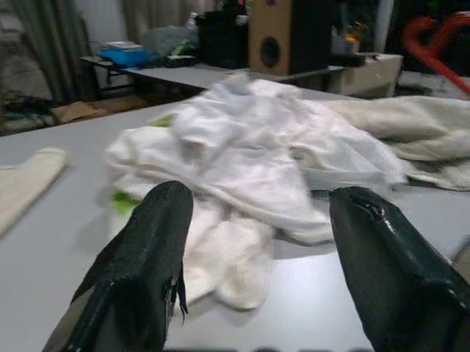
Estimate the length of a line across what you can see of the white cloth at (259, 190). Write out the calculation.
Actual span ≈ 20.6 cm
Opposite edges: (185, 102), (304, 242)
Span in pixels = √((304 − 185)² + (242 − 102)²) = 184 px
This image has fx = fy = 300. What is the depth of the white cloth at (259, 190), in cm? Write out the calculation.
Depth = focal length × actual span ÷ span in pixels = 300 × 20.6 ÷ 184 = 33.6 cm
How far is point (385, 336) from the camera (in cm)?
6.9
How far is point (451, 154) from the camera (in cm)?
37.6
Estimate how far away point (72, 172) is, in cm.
44.2
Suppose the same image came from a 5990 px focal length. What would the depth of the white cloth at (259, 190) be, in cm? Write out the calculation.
Depth = focal length × actual span ÷ span in pixels = 5990 × 20.6 ÷ 184 = 670.6 cm
